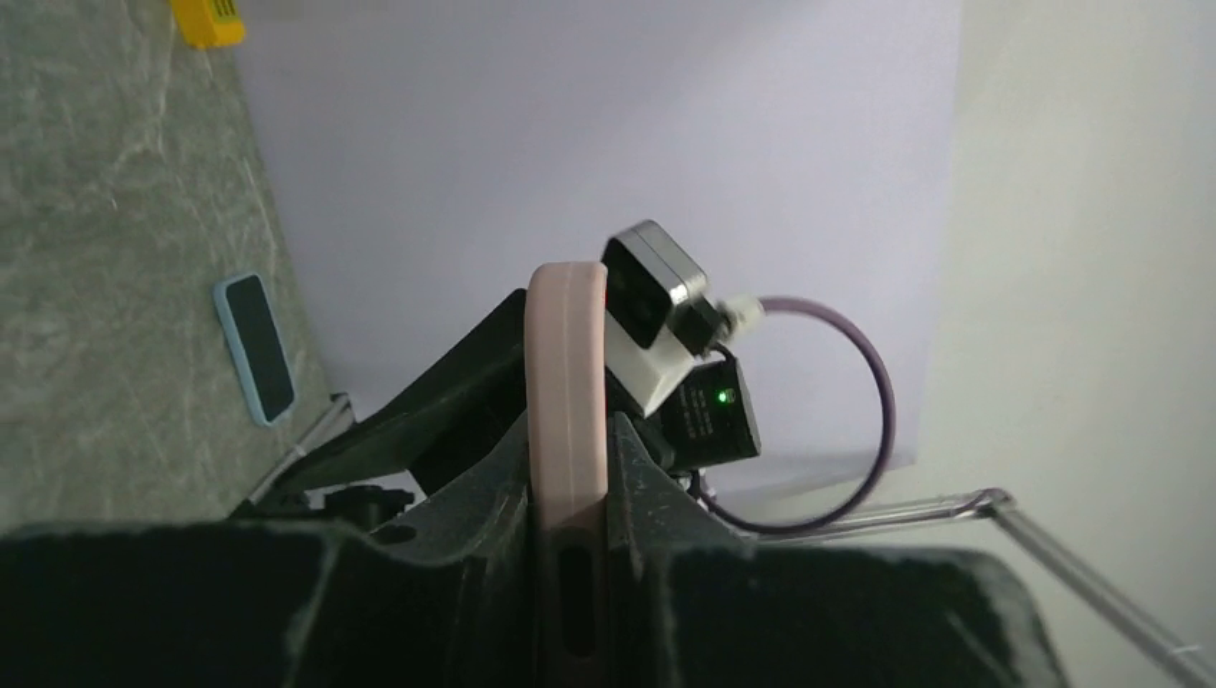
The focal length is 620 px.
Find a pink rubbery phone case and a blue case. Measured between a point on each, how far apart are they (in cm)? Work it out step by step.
Pink rubbery phone case: at (564, 311), depth: about 10.0 cm
Blue case: at (264, 422), depth: about 62.4 cm
Offset in the image plane: about 34.9 cm
Depth offset = 62.4 - 10.0 = 52.4 cm
Straight-line distance = sqrt(offset in the image plane^2 + depth offset^2) = sqrt(34.9^2 + 52.4^2) = 63.0 cm
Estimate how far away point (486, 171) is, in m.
0.77
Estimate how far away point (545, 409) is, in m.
0.10
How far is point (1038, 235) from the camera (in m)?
0.93
